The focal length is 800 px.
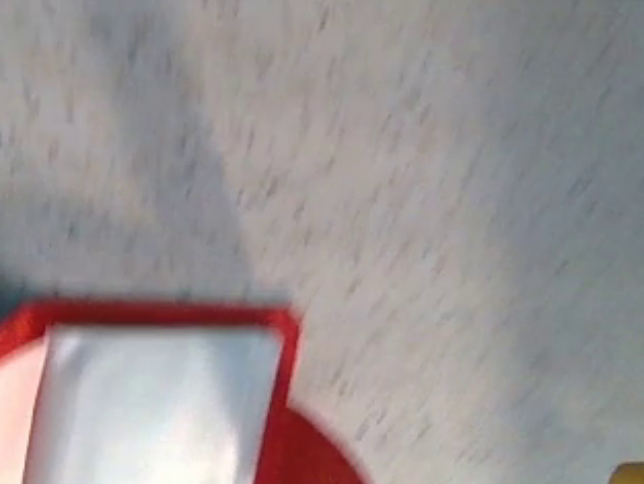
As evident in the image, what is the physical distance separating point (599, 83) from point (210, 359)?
190 millimetres

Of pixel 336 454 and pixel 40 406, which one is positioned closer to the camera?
pixel 40 406

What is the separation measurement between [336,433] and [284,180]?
0.092 meters

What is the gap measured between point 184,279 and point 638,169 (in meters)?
0.218

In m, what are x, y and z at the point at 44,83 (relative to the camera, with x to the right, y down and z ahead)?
(-0.066, -0.038, 0.183)

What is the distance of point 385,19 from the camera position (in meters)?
0.247

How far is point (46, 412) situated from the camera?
0.649ft

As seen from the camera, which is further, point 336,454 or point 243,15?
point 336,454

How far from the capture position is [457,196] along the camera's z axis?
0.941ft

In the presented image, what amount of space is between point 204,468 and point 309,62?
0.408 feet

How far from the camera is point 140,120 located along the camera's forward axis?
20.2cm

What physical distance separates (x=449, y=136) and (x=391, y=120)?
2.8cm

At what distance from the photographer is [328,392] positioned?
268mm

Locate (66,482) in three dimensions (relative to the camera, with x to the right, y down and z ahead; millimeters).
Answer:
(-69, 66, 212)

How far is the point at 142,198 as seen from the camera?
0.207 metres

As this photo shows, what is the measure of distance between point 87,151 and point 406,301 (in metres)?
0.131

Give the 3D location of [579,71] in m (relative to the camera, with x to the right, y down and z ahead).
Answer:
(0.094, -0.064, 0.314)

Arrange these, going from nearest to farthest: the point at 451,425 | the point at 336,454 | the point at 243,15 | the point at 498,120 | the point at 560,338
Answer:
the point at 243,15, the point at 336,454, the point at 498,120, the point at 451,425, the point at 560,338

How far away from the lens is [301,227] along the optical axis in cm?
24.5

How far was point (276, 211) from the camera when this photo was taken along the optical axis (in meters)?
0.237

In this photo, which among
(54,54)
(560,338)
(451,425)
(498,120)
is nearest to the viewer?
(54,54)

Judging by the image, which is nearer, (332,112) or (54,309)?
(54,309)

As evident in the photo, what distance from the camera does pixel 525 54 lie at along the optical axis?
0.293 metres
